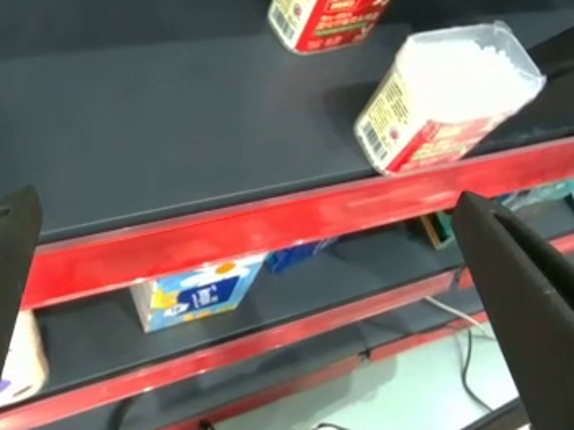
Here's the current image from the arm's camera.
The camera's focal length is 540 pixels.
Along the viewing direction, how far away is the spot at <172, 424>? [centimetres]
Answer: Roughly 102.6 centimetres from the viewpoint.
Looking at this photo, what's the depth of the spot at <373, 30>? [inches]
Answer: The camera is 18.9 inches from the spot at <373, 30>.
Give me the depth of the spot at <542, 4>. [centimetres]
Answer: Depth: 57.4 centimetres.
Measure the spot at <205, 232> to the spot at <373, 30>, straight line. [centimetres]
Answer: 24.9 centimetres or so.
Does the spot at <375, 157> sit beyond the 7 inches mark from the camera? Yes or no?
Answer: Yes
